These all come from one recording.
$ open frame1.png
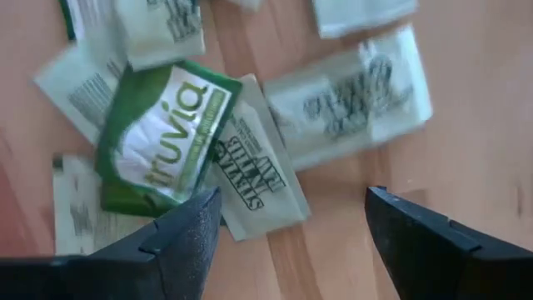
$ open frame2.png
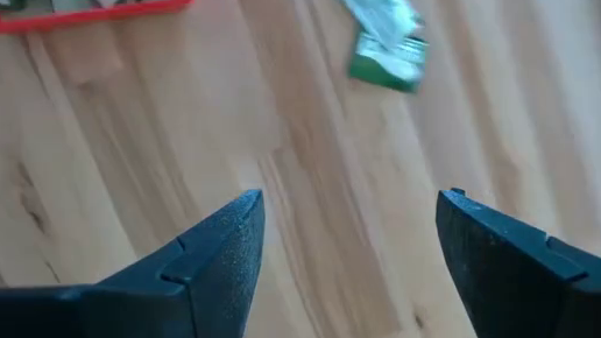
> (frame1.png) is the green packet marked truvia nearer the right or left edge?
left
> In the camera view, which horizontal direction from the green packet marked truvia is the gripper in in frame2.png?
left
